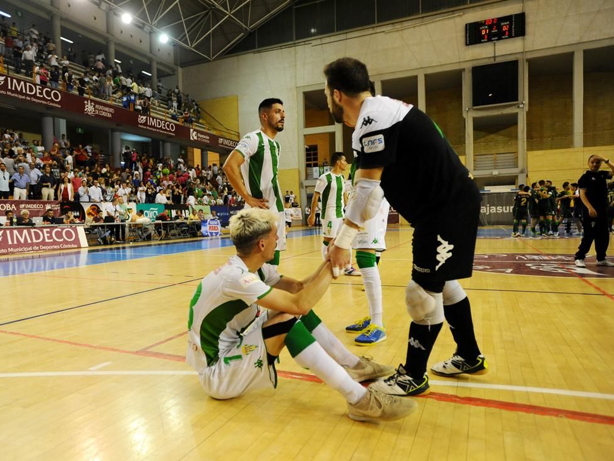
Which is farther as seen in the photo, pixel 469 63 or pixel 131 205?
pixel 469 63

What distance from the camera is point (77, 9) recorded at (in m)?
22.2

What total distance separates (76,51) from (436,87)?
23.5 m

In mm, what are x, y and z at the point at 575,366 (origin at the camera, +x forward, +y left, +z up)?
(2487, -1684, -853)

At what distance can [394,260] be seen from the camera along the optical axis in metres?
8.34

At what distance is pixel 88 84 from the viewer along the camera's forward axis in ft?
63.6

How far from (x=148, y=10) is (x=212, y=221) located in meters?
15.5

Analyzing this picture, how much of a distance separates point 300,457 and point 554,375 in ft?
5.48

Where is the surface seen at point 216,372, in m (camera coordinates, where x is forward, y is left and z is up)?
(2.05, 0.47, -0.74)

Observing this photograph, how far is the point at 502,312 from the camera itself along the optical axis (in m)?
3.84

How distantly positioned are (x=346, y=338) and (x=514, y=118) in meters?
26.2

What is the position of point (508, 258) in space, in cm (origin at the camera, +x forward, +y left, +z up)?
(782, -399, -56)

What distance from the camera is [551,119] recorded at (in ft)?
83.0

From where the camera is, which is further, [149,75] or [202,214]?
[149,75]

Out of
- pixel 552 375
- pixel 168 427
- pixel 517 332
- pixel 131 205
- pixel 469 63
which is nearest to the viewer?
pixel 168 427

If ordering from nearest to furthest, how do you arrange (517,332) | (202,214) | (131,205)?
1. (517,332)
2. (131,205)
3. (202,214)

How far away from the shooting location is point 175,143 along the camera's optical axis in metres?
27.1

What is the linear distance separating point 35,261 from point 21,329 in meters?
6.72

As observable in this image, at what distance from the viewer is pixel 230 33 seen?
95.6 feet

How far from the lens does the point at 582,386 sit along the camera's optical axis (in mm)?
2208

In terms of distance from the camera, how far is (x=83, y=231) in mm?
12908

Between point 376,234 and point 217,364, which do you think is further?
point 376,234

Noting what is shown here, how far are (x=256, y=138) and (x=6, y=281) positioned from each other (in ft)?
18.5
